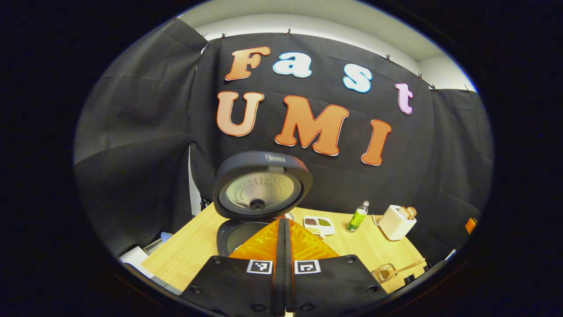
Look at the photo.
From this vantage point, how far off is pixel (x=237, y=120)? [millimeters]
813
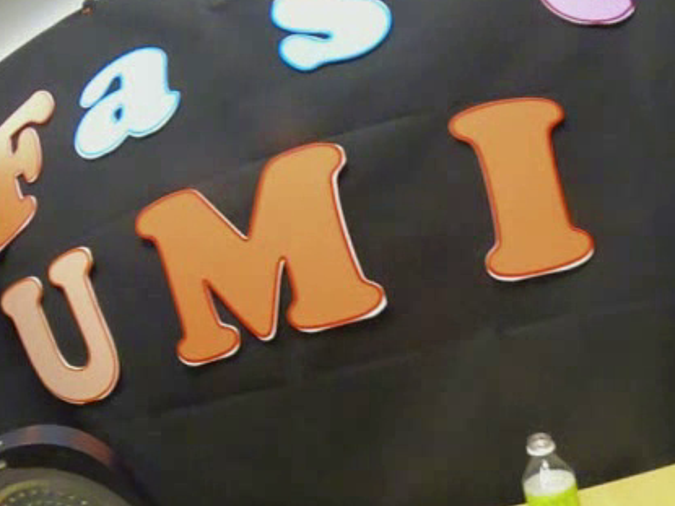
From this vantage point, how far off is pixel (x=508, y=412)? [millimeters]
744
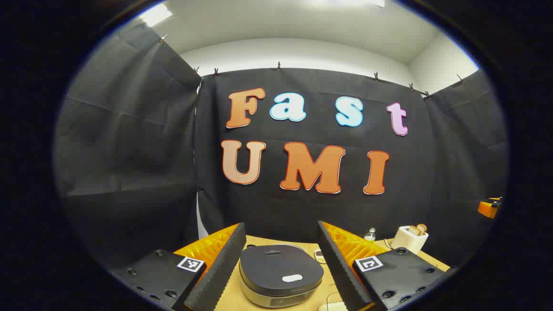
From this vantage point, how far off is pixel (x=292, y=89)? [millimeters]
986
